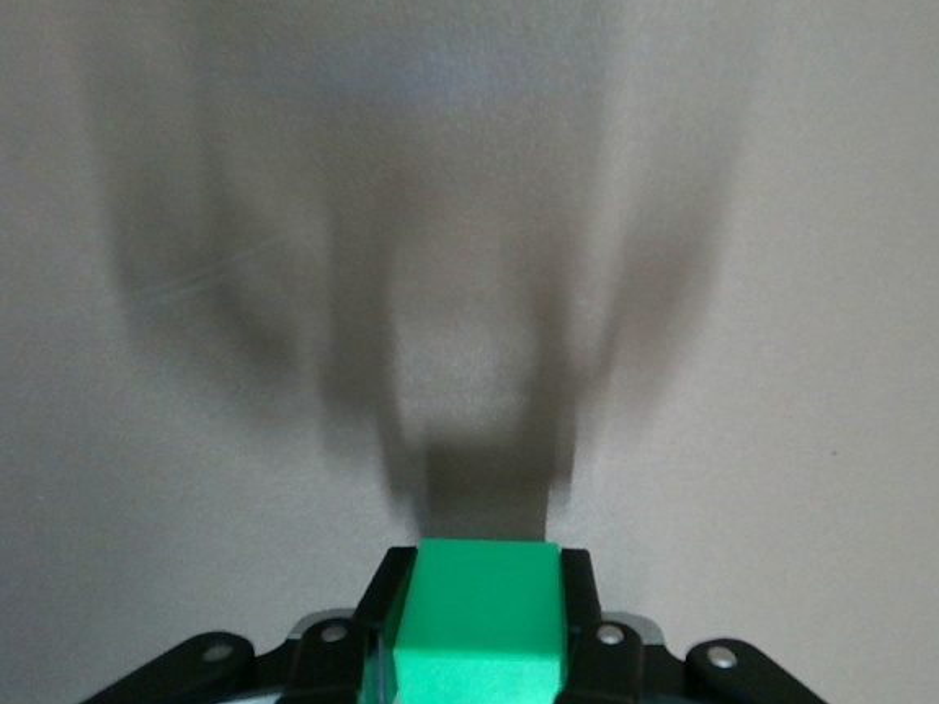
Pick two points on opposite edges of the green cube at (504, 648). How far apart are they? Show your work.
Actual size ≈ 3.2 cm
Opposite edges: (396, 648), (564, 648)
Apparent size = 564 - 396 = 168 px
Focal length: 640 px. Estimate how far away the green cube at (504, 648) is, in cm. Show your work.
Depth = focal length * actual size / apparent size = 640 * 3.2 / 168 = 12.2 cm
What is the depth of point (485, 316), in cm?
15.3
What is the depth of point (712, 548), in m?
0.18
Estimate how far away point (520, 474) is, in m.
0.17
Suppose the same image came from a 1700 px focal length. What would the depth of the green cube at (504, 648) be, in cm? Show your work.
Depth = focal length * actual size / apparent size = 1700 * 3.2 / 168 = 32.4 cm
